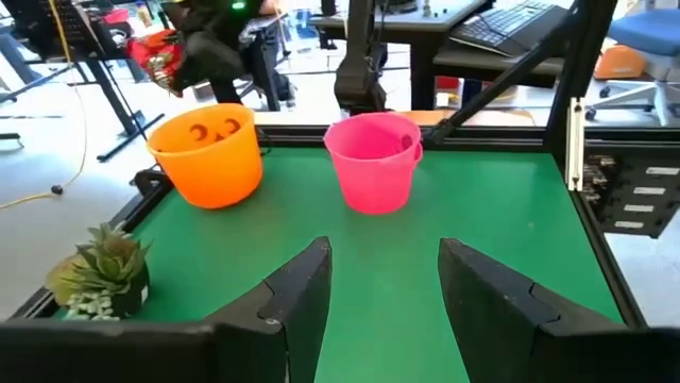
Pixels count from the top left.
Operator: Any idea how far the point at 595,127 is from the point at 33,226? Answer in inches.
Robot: 110.6 inches.
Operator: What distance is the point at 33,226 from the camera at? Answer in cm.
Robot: 209.7 centimetres.
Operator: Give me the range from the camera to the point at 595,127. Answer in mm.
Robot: 634 millimetres.
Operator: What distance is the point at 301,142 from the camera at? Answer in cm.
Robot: 74.4 centimetres.
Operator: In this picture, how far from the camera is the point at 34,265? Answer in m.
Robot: 1.825 metres.
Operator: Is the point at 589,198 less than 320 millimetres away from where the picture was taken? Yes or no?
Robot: No.
